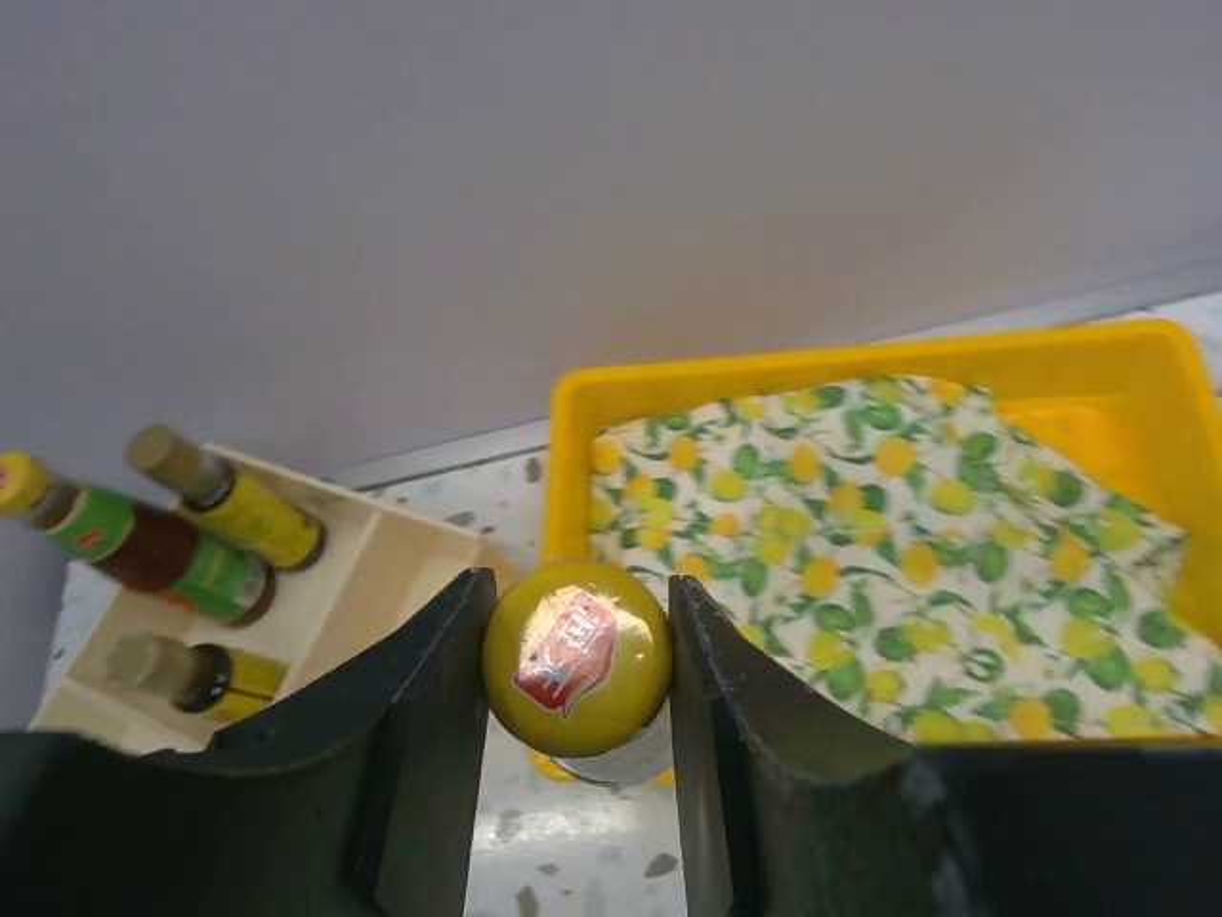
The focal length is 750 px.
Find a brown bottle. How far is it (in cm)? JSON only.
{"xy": [142, 545], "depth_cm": 42.0}
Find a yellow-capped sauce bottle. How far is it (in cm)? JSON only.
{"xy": [226, 497], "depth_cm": 44.2}
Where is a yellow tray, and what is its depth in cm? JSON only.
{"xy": [1117, 396], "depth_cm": 45.9}
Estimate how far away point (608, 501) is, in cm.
48.7
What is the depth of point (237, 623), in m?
0.511
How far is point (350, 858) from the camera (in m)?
0.064
